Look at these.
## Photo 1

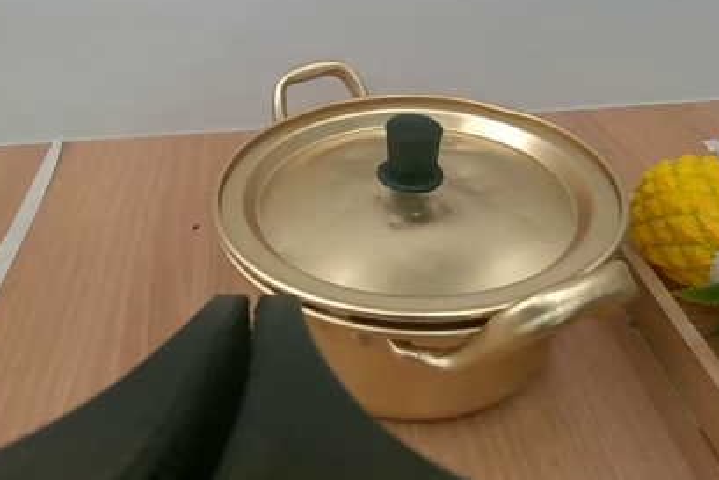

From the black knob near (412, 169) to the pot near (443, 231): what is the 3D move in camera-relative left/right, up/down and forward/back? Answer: 1.0 centimeters to the right / 2.3 centimeters down / 1.9 centimeters back
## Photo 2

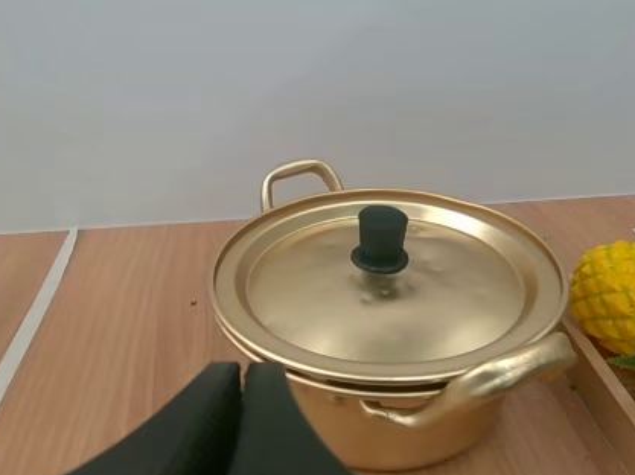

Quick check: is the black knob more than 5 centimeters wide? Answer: No
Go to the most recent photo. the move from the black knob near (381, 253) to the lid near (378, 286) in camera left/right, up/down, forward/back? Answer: 0.2 centimeters to the left / 1.5 centimeters down / 0.7 centimeters back
